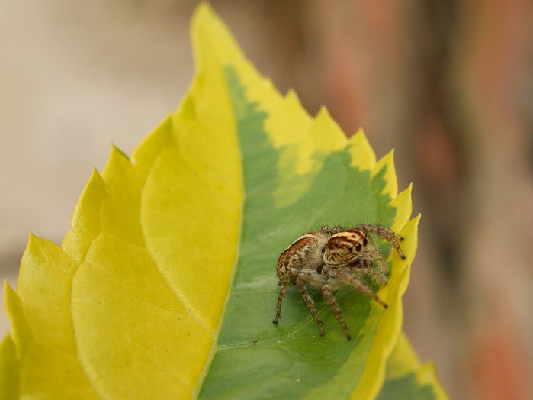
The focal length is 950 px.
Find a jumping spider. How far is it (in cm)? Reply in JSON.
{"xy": [334, 266], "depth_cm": 9.2}
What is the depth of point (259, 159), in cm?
7.4
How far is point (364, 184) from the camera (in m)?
0.070
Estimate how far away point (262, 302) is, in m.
0.067
